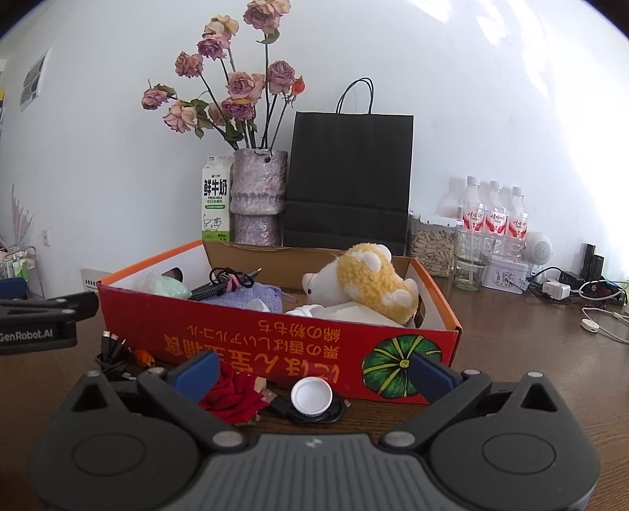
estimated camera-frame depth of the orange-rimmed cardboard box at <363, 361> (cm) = 20.6
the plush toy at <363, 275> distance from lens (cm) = 29.5
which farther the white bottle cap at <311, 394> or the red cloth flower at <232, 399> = white bottle cap
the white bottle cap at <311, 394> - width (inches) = 1.2
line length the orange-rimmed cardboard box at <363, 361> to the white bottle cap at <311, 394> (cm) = 4.7
